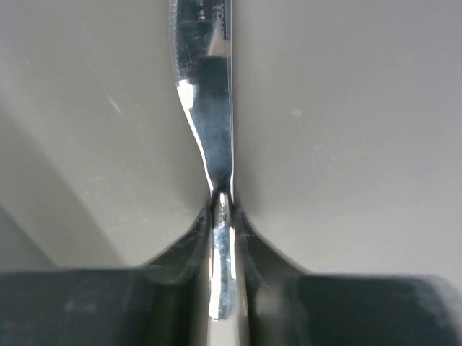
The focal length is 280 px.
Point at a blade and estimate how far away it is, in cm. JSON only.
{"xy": [199, 21], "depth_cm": 10.3}
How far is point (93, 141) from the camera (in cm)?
12.8
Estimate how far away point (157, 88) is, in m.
0.12
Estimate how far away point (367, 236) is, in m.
0.16
